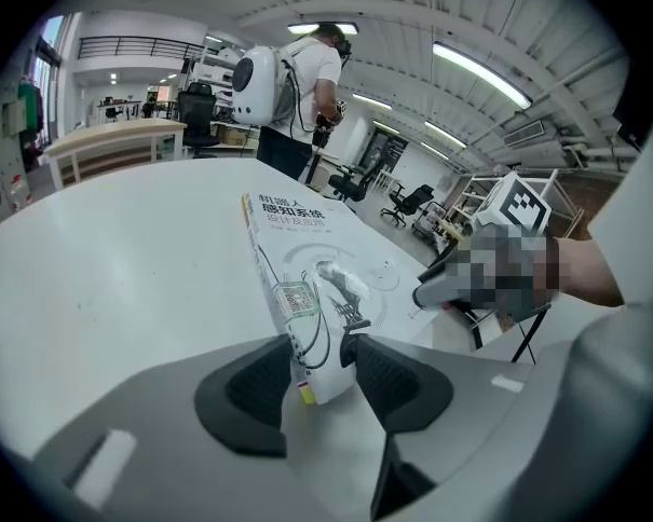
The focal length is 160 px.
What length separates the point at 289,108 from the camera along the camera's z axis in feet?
2.451

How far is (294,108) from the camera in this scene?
2.461ft

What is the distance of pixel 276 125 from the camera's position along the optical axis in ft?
2.663

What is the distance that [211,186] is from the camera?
9.59 inches

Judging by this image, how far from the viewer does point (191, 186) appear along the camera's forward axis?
21.9cm

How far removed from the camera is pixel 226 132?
2.552 m

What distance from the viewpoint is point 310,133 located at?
0.892 m
